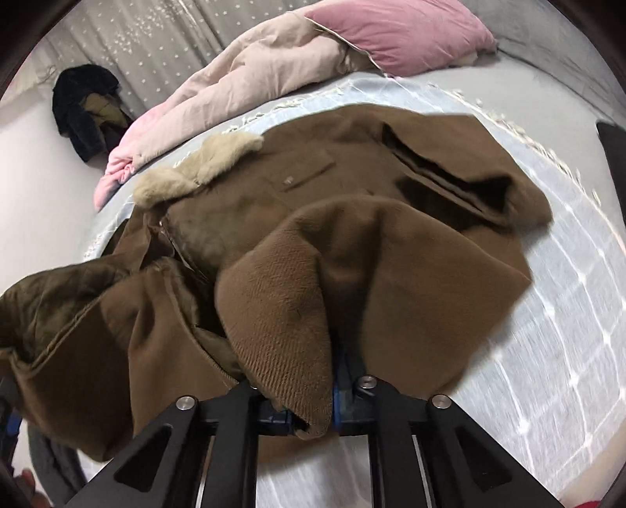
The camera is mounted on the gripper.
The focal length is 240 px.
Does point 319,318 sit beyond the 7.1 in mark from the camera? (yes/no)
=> No
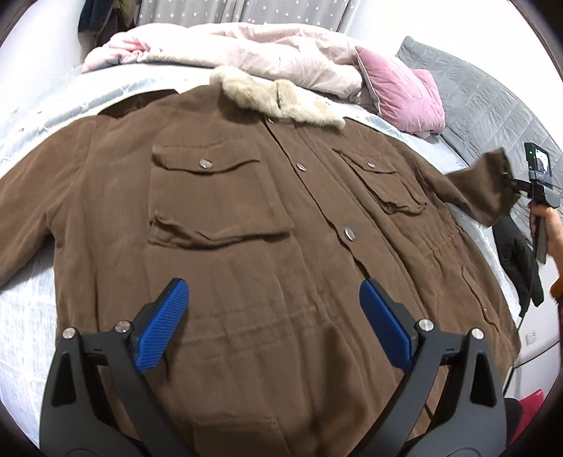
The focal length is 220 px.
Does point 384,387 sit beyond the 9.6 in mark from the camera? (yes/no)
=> No
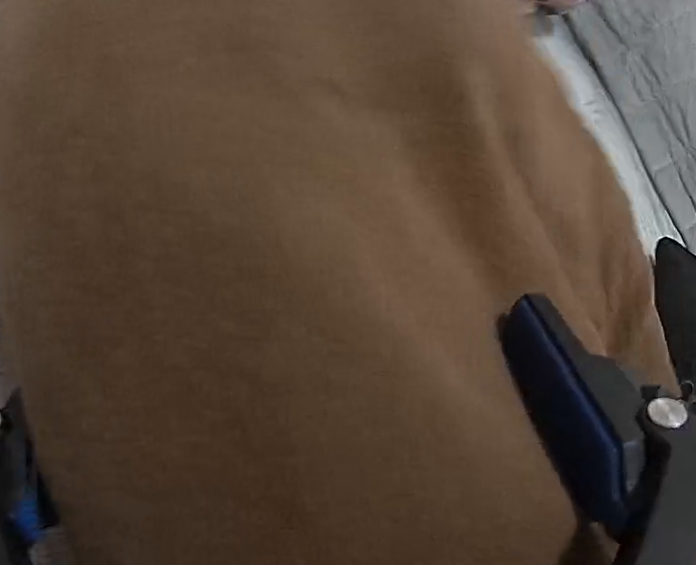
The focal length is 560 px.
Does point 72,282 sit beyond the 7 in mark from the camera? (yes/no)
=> No
